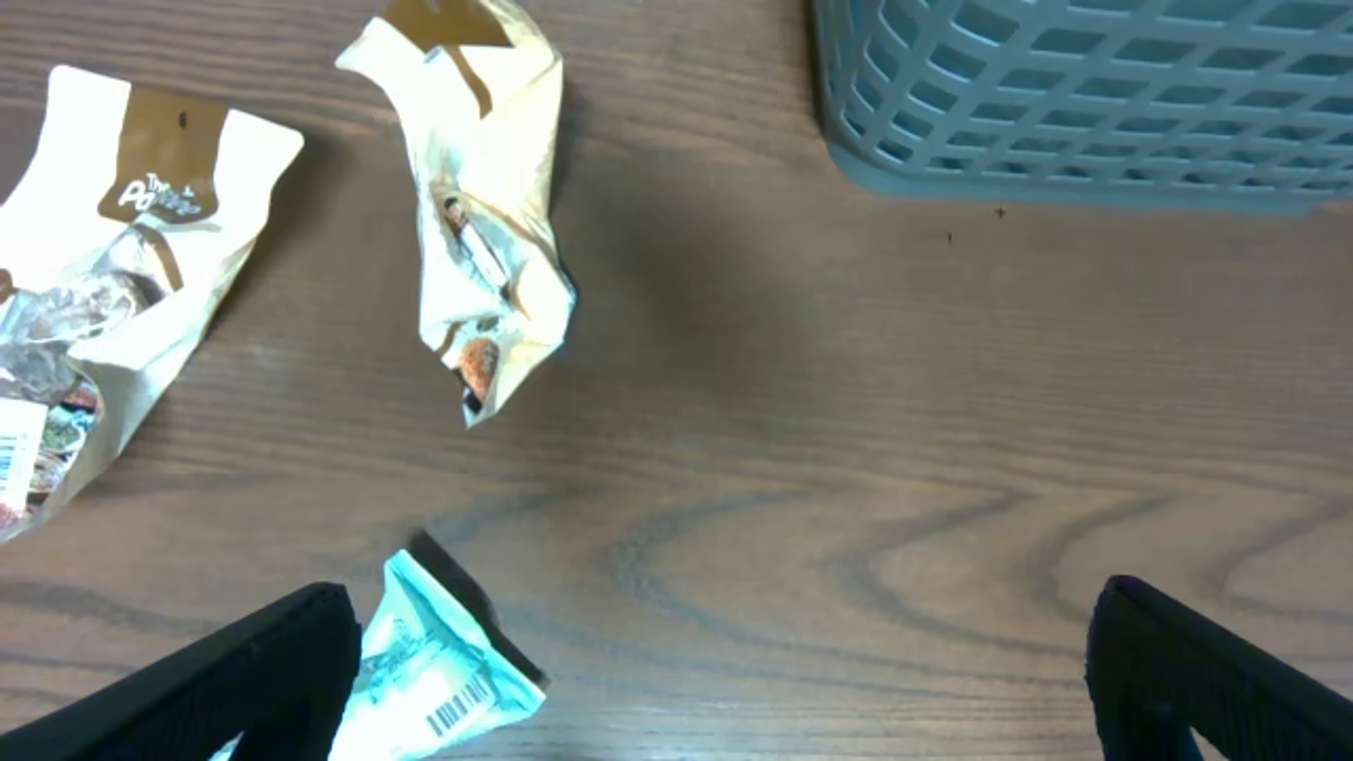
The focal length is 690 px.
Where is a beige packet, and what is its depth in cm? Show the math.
Pixel: (134, 212)
Endpoints: (14, 533), (181, 95)
Size in pixels = √((181 − 14)² + (533 − 95)²) = 469 px
Physical size ≈ 20.2 cm
Depth = focal length × physical size ÷ size in pixels = 690 × 20.2 ÷ 469 = 29.7 cm
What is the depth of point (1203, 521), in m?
0.356
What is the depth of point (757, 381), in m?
0.347
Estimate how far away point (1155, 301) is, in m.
0.390
